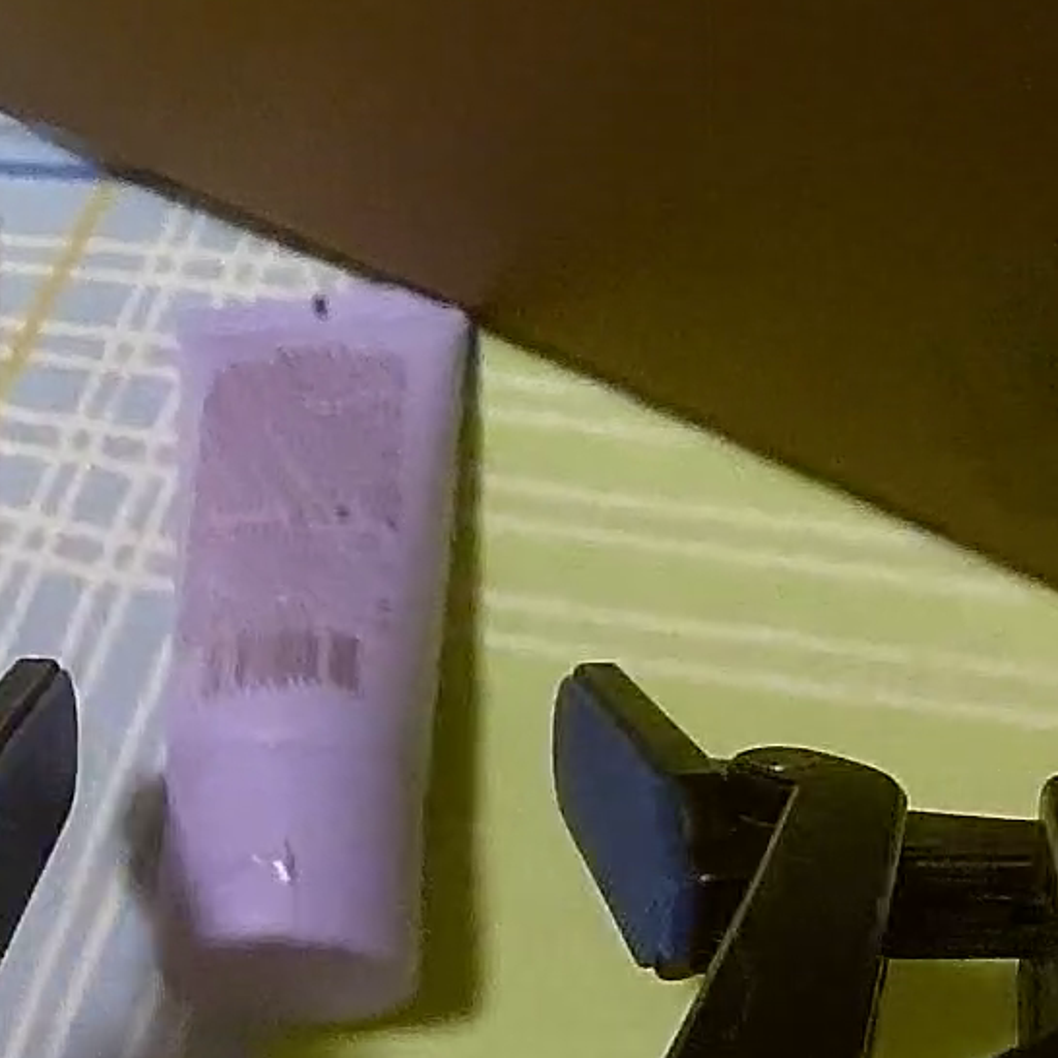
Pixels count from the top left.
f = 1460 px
The purple tube measures 2.7 cm across.
